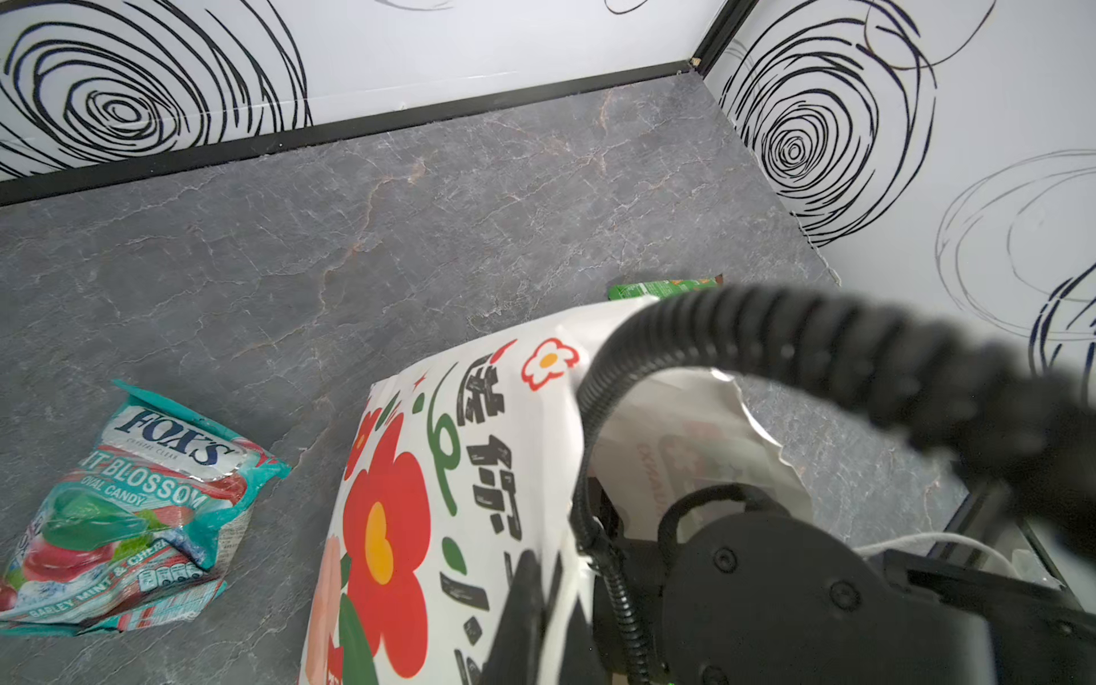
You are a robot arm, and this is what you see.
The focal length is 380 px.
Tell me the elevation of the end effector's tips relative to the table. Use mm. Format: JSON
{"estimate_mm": 262}
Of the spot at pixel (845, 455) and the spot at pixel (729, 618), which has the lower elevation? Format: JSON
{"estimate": "spot at pixel (845, 455)"}
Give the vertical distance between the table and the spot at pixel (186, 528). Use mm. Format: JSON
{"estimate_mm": 50}
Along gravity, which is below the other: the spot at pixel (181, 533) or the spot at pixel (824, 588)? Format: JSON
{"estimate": "spot at pixel (181, 533)"}
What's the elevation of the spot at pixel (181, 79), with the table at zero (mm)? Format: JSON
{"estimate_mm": 36}
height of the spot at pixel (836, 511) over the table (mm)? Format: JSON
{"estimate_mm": 0}
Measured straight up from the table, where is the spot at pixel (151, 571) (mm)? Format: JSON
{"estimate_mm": 36}
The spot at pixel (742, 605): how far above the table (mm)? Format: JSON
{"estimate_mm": 265}
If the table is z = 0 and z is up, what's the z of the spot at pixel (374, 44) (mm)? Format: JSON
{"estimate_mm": 50}
